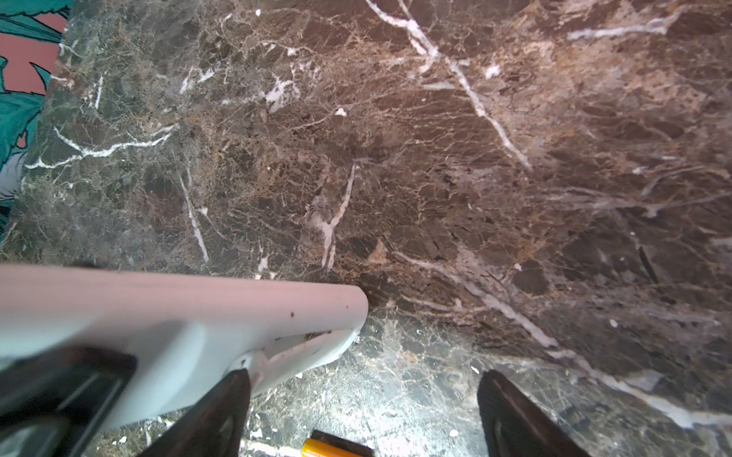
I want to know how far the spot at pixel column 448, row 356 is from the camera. It's about 14.8 centimetres away.
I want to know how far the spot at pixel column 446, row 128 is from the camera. It's about 16.8 centimetres away.
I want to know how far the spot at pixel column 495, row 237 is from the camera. It's about 14.9 centimetres away.
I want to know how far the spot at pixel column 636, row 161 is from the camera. It's about 13.4 centimetres away.
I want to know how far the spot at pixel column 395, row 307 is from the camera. It's about 16.2 centimetres away.
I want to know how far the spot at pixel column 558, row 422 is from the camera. It's about 12.8 centimetres away.
